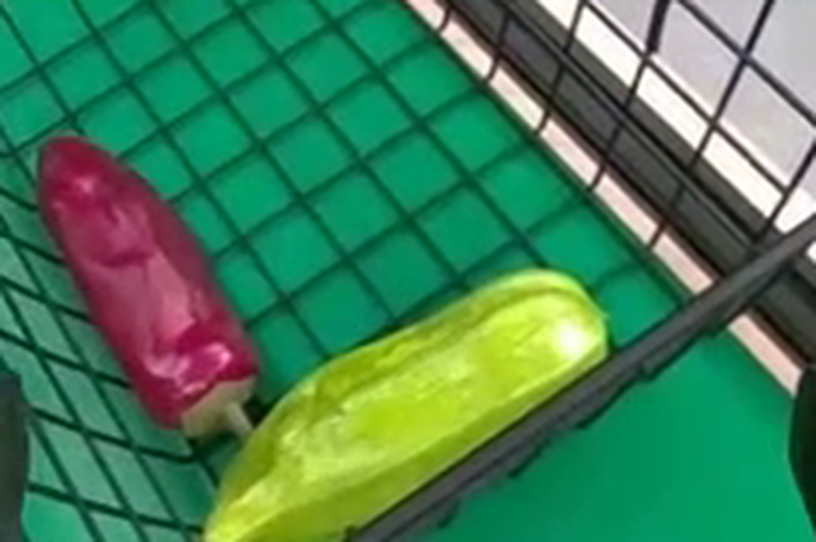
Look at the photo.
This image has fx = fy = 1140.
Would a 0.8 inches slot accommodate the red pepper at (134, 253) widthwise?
no
